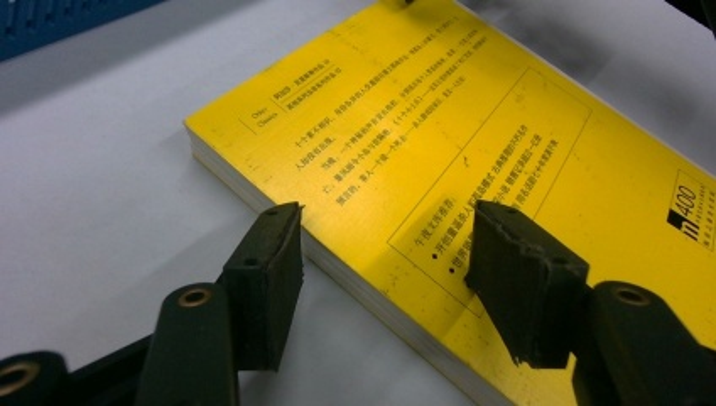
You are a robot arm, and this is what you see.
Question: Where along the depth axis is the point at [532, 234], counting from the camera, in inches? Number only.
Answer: 3.0

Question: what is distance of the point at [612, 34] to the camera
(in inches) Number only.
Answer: 9.1

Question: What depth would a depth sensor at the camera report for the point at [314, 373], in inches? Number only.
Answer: 4.1

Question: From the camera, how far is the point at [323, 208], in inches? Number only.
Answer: 4.3

